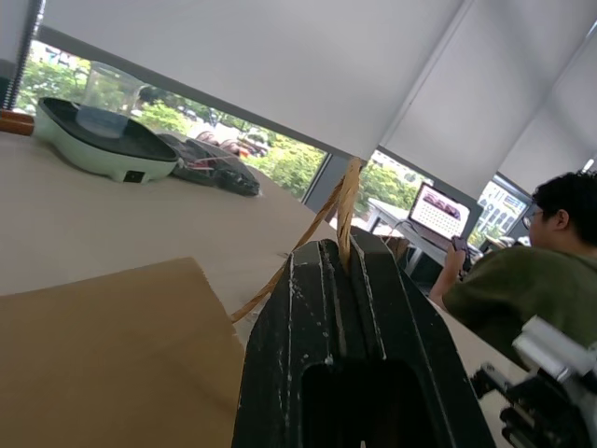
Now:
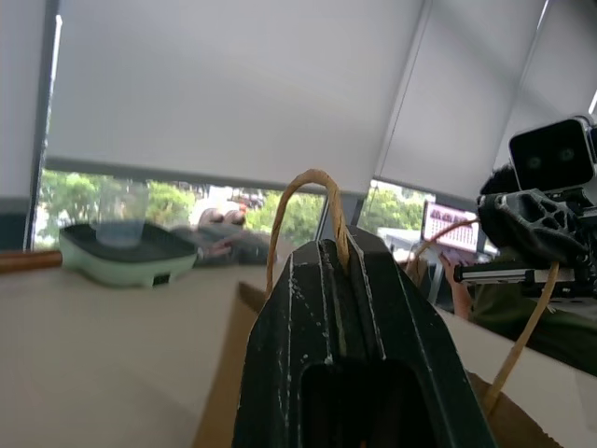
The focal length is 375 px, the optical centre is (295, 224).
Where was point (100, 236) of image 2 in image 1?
[80, 118]
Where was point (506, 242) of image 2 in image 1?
moved
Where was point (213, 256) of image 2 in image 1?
[193, 170]
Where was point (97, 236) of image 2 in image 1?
[77, 117]
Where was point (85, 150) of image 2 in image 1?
[85, 32]
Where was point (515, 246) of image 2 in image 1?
moved
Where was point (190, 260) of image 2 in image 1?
[168, 167]
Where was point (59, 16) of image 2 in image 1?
out of view
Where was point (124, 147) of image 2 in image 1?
[128, 40]
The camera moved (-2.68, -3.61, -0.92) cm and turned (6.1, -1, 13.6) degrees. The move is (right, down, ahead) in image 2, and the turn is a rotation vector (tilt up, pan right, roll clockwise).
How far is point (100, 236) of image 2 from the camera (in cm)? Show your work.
In image 1: (80, 118)
Lens distortion: small
Corrected for the turn = (80, 118) rotated by (-6.1, 1, -13.6) degrees = (78, 211)
Shift in y = 211 - 236 = -25 px
Pixels from centre = 211 - 224 = -13 px
Depth = (focal length * move down - pixels from centre * move ahead) / shift = (375 * (-3.61) - (-13) * (-0.92)) / (-25) = (-1353.75 - 11.96) / (-25) = -1365.71 / (-25) = 54.6 cm
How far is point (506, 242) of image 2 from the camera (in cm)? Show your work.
In image 1: it moved, so can't triangulate
Depth by eye ≈ 17.1 cm
